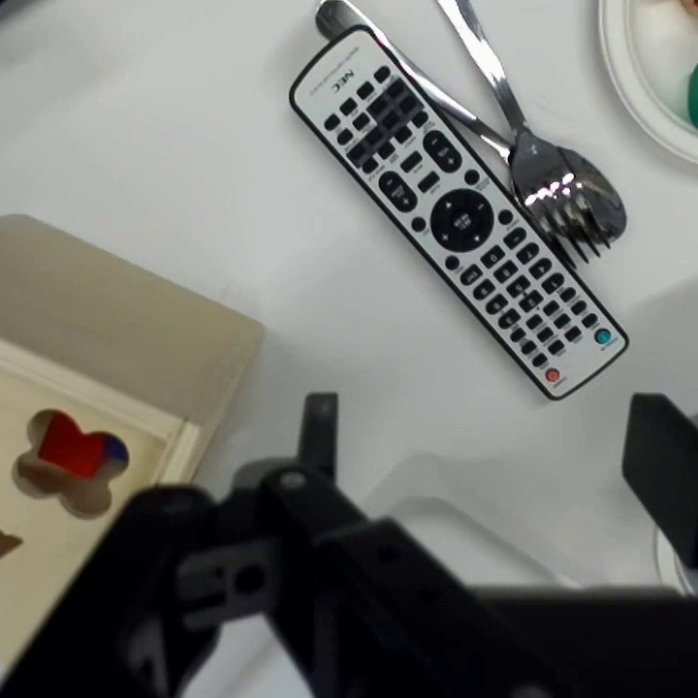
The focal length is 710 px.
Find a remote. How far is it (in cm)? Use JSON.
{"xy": [461, 218], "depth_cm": 34.5}
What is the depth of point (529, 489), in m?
0.408
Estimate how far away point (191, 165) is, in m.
0.358
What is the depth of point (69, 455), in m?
0.275
